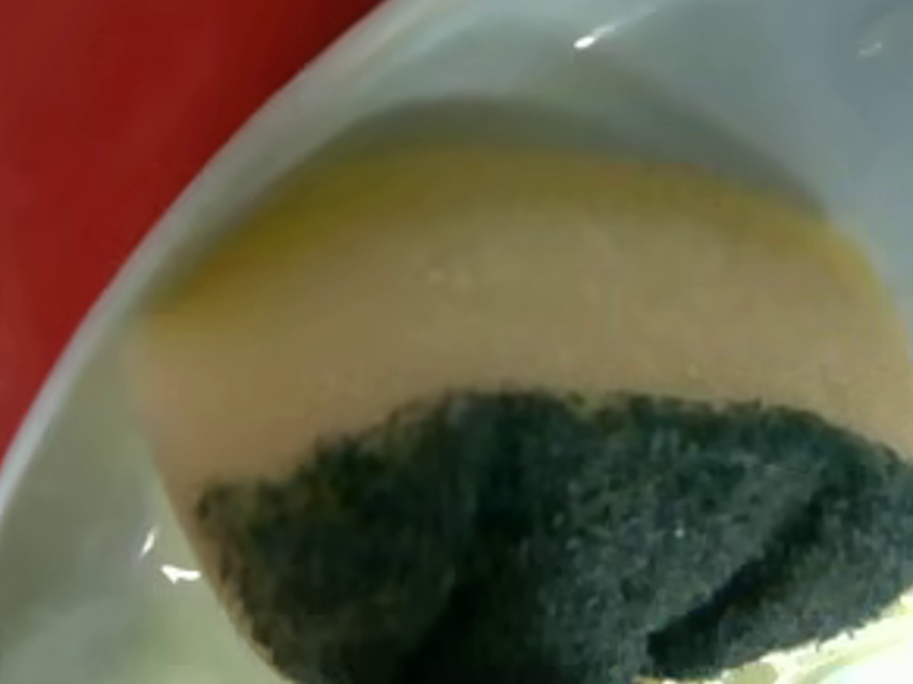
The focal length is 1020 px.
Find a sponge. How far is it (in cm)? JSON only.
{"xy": [550, 434], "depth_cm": 7.6}
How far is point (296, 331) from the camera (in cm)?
7.8
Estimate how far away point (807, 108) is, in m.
0.082
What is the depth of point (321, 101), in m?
0.077
